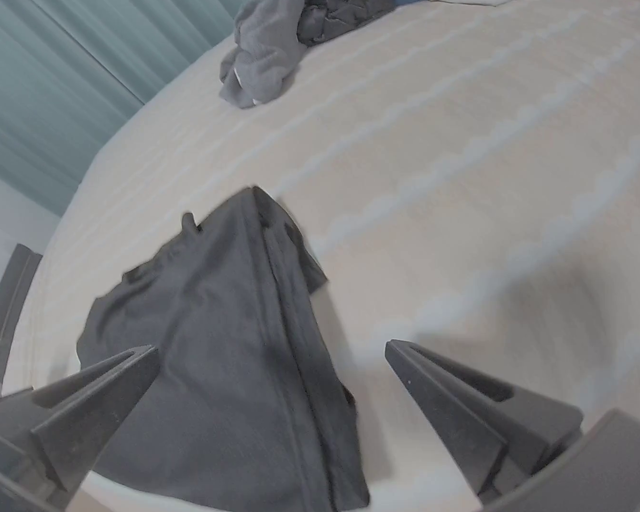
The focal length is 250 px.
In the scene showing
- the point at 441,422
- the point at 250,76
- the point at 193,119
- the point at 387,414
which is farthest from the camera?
the point at 193,119

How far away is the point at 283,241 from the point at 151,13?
5.305 ft

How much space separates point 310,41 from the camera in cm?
32.6

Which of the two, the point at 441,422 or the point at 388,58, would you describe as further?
the point at 388,58

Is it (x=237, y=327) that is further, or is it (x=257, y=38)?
(x=257, y=38)

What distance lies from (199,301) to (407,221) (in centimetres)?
15.8

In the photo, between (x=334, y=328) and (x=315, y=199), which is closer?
(x=334, y=328)

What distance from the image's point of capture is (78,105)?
0.939 metres

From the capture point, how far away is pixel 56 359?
10.67 inches

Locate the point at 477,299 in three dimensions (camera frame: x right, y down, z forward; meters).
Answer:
(0.084, 0.024, 0.124)

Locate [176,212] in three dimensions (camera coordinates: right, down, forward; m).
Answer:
(-0.180, -0.053, 0.275)

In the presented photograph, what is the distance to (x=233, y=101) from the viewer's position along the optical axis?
31.7 cm

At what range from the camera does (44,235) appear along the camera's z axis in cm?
139.1

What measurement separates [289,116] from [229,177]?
101mm

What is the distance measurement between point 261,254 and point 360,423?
119mm

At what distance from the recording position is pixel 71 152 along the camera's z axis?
1165 mm

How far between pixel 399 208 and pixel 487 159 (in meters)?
0.072

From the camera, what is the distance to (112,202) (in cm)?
42.6

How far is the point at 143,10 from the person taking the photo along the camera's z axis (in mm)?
699

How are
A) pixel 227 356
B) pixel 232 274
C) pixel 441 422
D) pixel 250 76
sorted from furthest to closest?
pixel 250 76
pixel 232 274
pixel 227 356
pixel 441 422

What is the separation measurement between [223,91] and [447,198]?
36.1 centimetres

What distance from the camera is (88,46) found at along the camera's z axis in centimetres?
69.4

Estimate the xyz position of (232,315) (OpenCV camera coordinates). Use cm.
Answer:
(-5.8, 4.1, 16.0)
